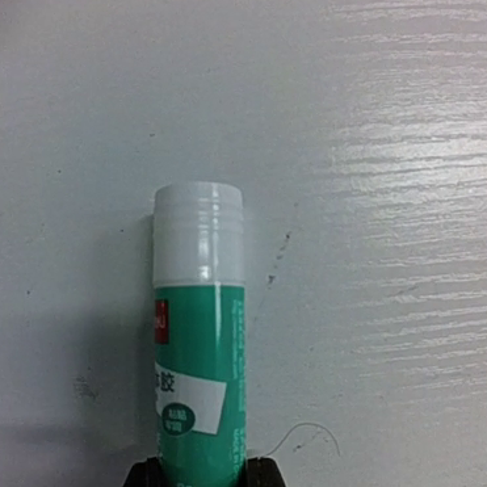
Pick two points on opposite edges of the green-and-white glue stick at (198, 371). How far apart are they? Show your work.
Physical size: about 1.8 cm
Opposite edges: (156, 371), (242, 371)
Size in the image = 242 - 156 = 86 px
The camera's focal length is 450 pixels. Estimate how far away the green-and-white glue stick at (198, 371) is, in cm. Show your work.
Depth = focal length * physical size / size in the image = 450 * 1.8 / 86 = 9.4 cm
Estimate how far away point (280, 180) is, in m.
0.11
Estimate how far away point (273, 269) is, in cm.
10.5
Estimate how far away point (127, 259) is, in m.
0.11
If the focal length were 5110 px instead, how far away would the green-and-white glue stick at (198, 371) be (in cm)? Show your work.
Depth = focal length * physical size / size in the image = 5110 * 1.8 / 86 = 107.0 cm
